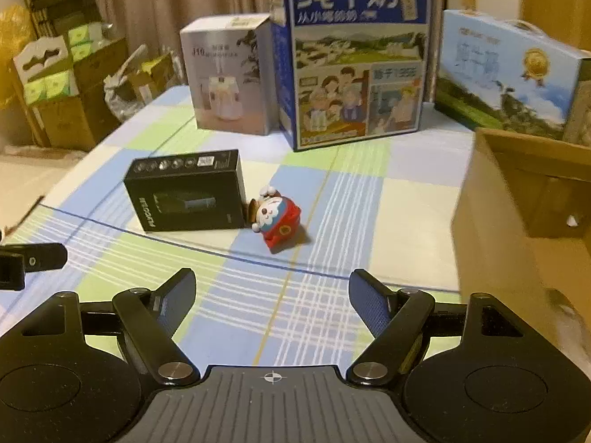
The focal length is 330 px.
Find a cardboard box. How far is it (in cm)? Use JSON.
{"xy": [351, 21], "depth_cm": 38.5}
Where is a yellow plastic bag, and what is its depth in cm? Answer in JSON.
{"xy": [10, 31], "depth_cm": 101.4}
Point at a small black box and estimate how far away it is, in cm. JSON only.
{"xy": [195, 191], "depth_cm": 34.1}
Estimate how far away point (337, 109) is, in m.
0.462
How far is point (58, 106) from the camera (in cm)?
103.8
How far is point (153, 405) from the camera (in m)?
0.046
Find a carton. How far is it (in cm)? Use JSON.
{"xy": [227, 51], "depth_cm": 46.1}
